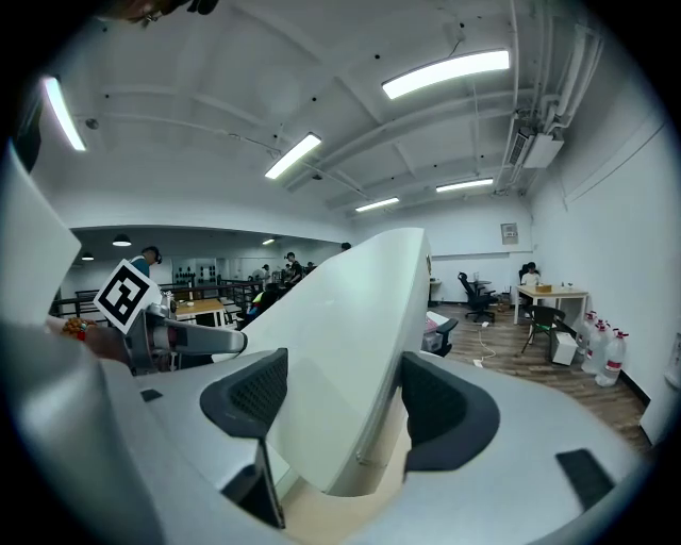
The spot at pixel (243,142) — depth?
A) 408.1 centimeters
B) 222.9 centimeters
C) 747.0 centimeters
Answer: B
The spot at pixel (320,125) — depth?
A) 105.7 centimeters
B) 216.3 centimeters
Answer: B
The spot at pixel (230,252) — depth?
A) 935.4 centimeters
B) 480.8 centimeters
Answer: B
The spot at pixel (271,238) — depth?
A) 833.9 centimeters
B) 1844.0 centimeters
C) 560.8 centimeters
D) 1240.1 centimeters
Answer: C
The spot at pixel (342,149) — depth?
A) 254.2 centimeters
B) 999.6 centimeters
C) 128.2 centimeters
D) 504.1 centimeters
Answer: A
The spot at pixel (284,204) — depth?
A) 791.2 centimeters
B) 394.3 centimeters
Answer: B
